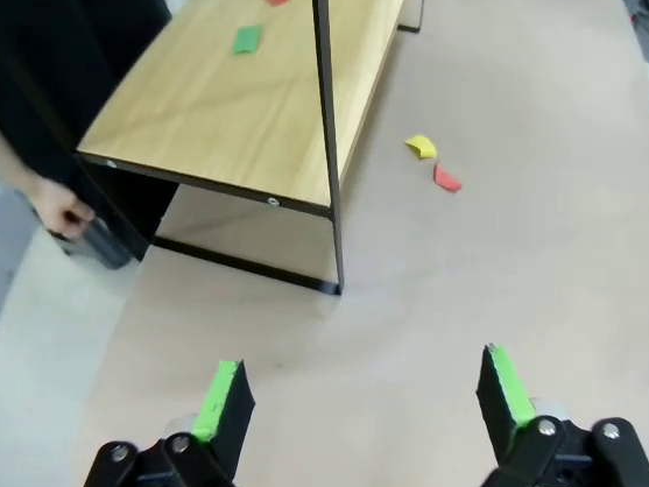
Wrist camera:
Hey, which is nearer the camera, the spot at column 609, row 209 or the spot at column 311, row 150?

spot at column 311, row 150

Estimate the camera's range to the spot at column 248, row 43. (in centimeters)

31.2

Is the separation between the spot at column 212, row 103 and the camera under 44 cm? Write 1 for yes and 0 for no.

1

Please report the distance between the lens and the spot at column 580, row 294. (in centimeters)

36.8

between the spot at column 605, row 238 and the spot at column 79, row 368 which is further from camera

spot at column 79, row 368

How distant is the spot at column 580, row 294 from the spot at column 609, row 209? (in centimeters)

12.2

